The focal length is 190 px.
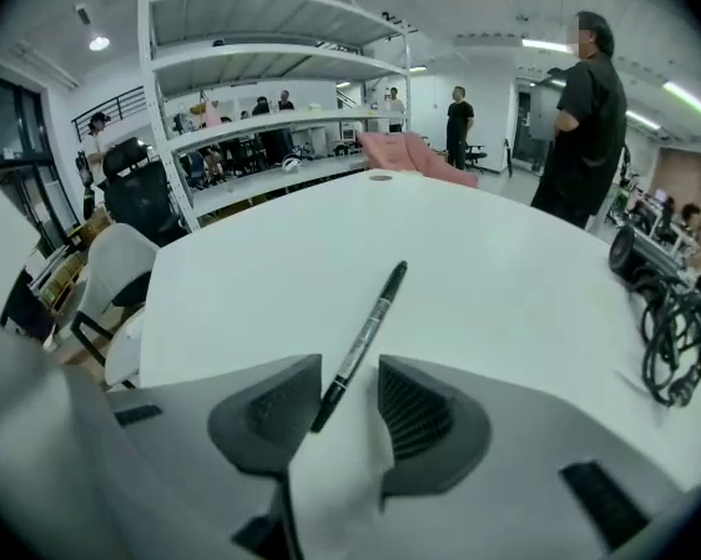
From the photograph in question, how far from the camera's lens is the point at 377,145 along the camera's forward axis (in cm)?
109.5

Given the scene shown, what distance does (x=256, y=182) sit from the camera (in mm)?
991

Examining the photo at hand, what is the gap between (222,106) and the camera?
3.665 m

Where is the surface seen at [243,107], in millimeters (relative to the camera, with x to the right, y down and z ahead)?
(-3590, -5742, 4262)

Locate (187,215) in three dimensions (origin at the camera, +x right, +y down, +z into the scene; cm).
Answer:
(-82.9, -31.6, 73.2)

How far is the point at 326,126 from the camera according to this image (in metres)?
3.105

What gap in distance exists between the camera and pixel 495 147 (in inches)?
125.44

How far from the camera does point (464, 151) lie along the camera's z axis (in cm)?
244.0

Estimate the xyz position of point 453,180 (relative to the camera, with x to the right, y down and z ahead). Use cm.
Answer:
(76.1, -71.6, 116.4)

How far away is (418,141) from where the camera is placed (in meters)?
1.235

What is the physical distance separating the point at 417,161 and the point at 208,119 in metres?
1.439

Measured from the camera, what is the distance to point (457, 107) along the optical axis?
2.020 m

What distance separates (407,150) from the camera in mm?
1273

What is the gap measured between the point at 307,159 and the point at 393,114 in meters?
0.915
